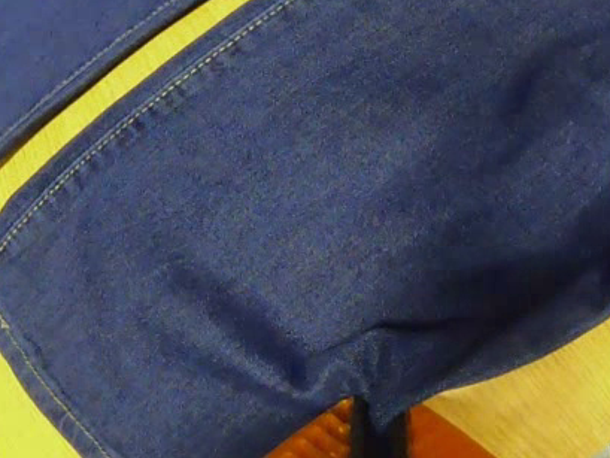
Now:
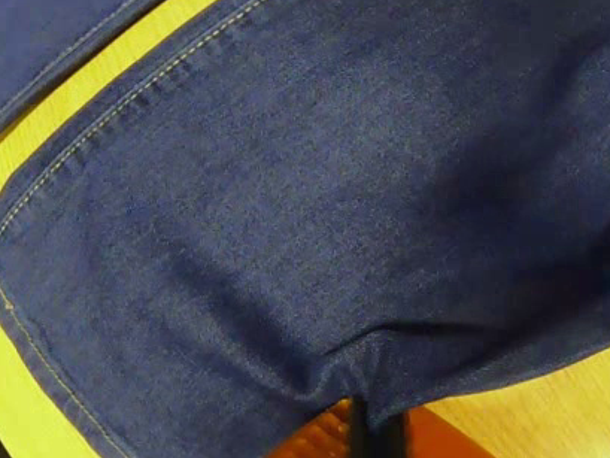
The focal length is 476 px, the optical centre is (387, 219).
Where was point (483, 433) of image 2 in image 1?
[482, 426]
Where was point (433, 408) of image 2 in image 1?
[431, 404]
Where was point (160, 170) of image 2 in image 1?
[156, 188]
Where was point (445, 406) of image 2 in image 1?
[442, 401]
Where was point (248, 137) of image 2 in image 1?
[239, 154]
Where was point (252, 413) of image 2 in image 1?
[251, 419]
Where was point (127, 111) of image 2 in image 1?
[125, 134]
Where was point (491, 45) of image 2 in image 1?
[456, 62]
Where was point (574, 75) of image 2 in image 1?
[533, 83]
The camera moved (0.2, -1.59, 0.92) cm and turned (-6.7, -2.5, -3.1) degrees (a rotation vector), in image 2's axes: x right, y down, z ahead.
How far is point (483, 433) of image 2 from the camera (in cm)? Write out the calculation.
Match in image 1: (482, 426)
Lens distortion: too large to triangulate
Estimated depth ≈ 12.1 cm
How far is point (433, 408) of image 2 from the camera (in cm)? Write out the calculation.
Match in image 1: (431, 404)
Lens distortion: too large to triangulate
Estimated depth ≈ 12.3 cm
